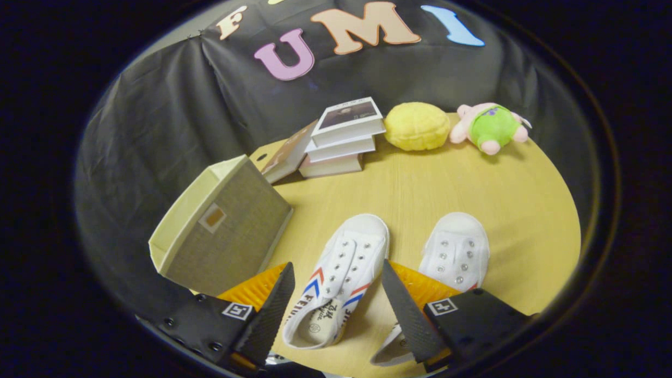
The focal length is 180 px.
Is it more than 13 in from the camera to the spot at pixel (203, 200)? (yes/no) no
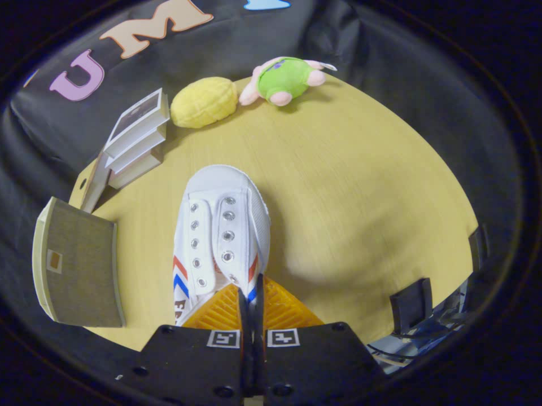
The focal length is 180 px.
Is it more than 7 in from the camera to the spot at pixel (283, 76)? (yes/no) yes
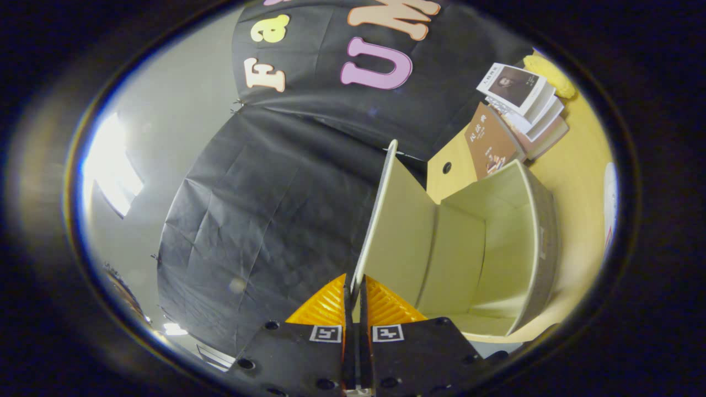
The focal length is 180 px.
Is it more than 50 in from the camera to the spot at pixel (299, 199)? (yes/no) no
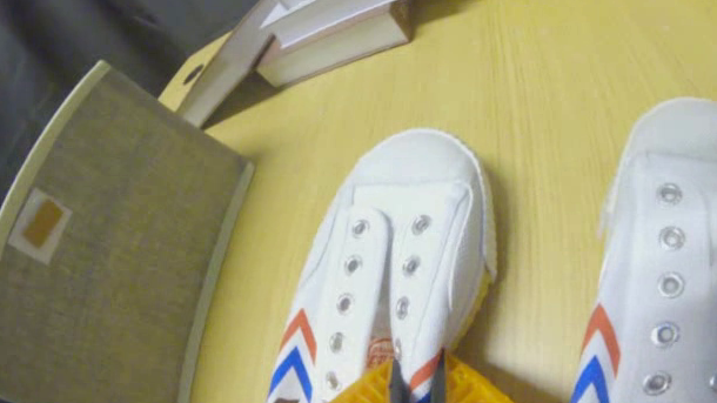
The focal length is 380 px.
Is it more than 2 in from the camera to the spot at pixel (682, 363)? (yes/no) yes
